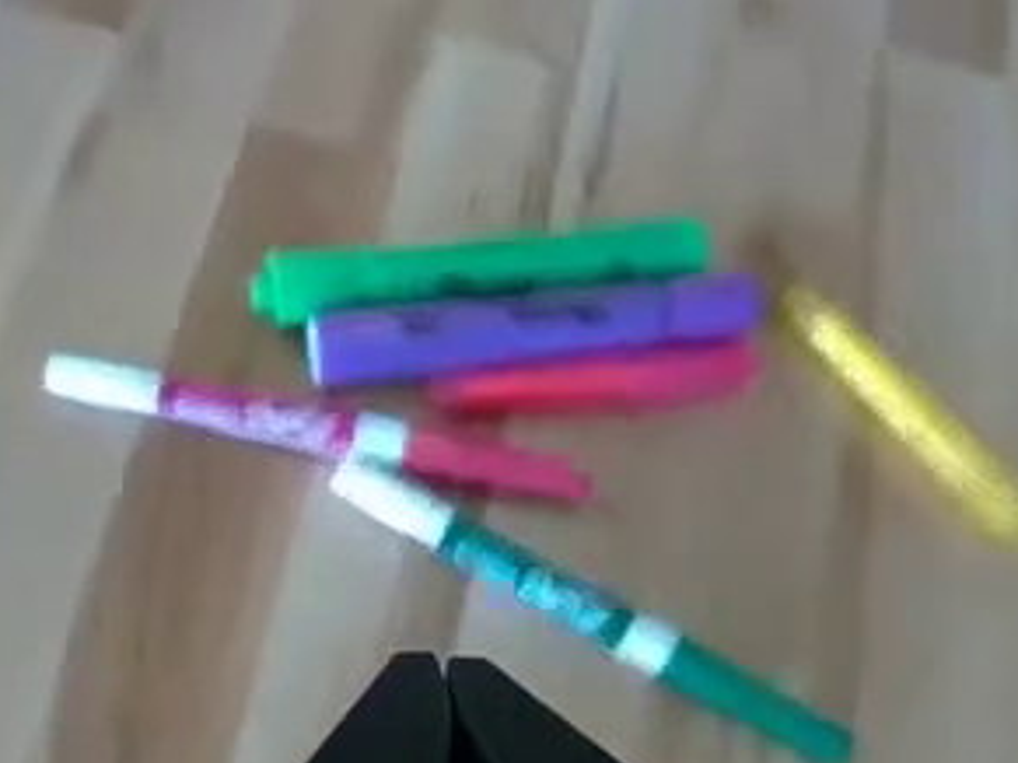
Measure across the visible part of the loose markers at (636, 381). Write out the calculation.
True size ≈ 8.5 cm
Opposite edges: (436, 405), (756, 367)
Size in the image = √((756 - 436)² + (405 - 367)²) = 322 px
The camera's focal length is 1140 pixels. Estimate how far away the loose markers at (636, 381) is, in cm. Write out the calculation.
Depth = focal length · true size / size in the image = 1140 · 8.5 / 322 = 30.1 cm
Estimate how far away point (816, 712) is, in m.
0.271
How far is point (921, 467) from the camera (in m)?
0.299
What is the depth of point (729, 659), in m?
0.274
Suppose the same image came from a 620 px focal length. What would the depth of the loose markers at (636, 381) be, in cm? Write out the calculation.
Depth = focal length · true size / size in the image = 620 · 8.5 / 322 = 16.4 cm
